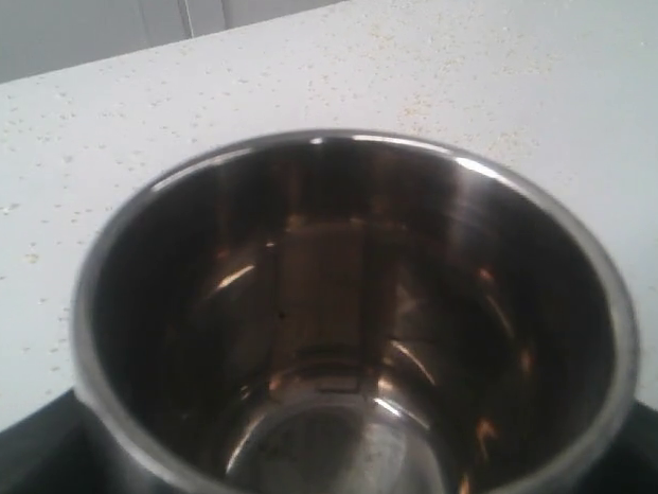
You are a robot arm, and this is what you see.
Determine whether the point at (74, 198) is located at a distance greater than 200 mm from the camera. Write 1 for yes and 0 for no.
1

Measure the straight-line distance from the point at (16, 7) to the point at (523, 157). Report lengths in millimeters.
654 mm

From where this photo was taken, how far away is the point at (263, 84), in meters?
0.328 m

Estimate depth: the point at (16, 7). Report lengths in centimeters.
63.8 cm

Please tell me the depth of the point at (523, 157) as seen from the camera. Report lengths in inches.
11.2 in

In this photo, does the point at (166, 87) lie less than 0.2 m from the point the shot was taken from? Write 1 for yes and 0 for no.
0

